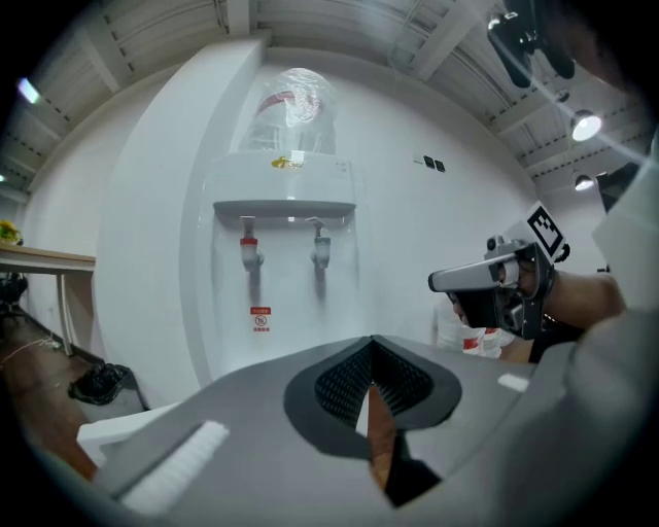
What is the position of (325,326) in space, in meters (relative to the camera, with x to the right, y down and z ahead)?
(-0.012, 0.120, 0.277)

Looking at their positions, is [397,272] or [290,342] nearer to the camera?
[290,342]

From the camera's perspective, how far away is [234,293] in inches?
9.40

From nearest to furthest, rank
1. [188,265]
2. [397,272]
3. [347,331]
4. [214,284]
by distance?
1. [214,284]
2. [347,331]
3. [188,265]
4. [397,272]

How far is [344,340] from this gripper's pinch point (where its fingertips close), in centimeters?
18.5

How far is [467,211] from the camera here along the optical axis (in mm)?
1026

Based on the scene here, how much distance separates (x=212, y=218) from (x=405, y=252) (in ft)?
2.853

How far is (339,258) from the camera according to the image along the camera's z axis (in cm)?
29.3

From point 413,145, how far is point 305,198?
4.059 feet

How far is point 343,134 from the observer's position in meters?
0.807

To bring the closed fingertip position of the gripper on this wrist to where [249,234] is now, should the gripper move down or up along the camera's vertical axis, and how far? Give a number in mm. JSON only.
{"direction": "up", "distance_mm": 95}

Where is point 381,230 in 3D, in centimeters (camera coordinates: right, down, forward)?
(26.6, -17.6, 80.8)

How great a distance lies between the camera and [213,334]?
0.210 m

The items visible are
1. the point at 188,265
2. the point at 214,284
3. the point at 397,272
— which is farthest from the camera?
the point at 397,272

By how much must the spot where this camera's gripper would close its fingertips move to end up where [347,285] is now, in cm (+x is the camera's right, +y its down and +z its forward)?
(2.1, -1.0, 17.7)

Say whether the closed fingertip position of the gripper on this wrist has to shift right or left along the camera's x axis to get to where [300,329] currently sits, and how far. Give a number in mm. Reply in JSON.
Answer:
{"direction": "left", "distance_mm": 66}

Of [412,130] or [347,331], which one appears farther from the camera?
[412,130]

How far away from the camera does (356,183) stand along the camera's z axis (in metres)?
0.278

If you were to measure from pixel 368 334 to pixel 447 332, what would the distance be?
32.92 inches

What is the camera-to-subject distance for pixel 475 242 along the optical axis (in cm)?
101.8

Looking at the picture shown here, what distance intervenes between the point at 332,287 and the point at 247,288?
151 mm

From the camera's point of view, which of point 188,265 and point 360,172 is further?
point 188,265

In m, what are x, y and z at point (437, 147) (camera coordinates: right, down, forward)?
(0.908, -0.997, 1.012)

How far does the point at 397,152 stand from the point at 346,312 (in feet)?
3.701

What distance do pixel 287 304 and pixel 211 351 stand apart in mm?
161

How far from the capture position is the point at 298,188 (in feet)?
0.810

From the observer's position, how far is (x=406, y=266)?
0.829 meters
